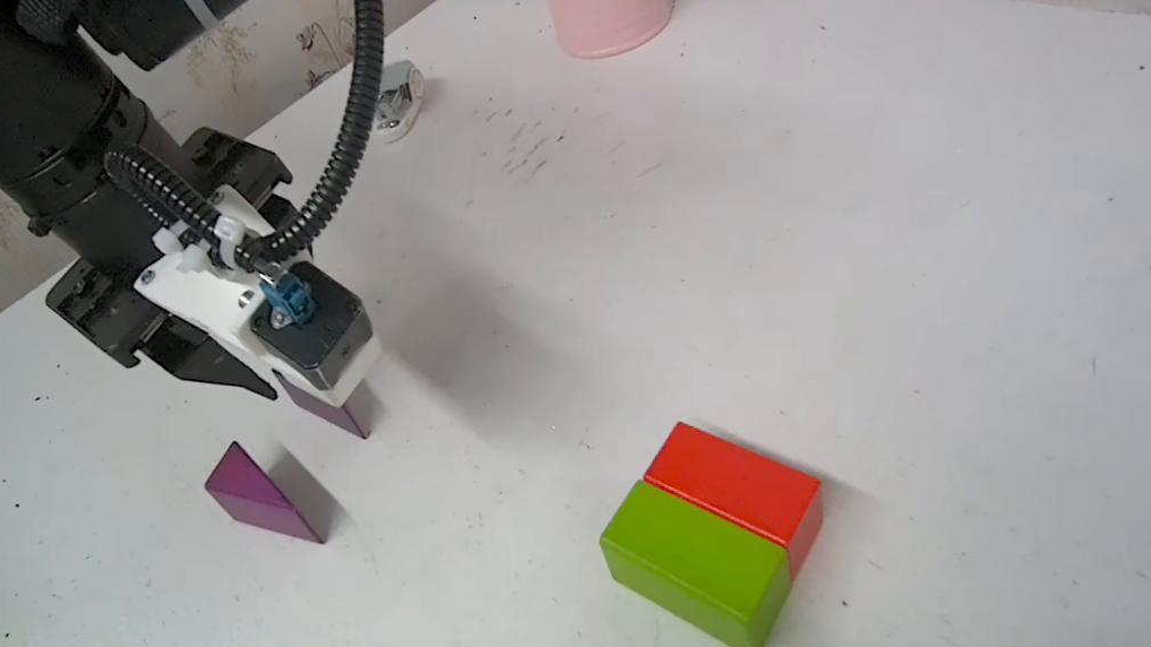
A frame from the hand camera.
Tell me the width of the green brick in the real world.
Approximately 3.6 centimeters.
Guess the length of the green brick.
Approximately 6.4 centimeters.
